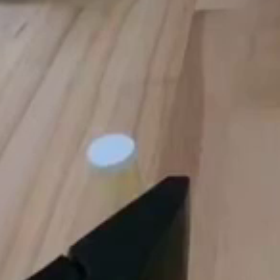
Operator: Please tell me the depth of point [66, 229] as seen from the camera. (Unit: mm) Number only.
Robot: 393
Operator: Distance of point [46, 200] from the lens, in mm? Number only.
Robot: 416
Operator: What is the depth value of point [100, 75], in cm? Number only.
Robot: 51.7
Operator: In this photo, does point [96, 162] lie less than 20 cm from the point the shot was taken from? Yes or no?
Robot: No.
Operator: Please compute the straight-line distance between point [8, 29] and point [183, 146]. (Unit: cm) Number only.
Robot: 25.9
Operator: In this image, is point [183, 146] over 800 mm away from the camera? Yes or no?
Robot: No.
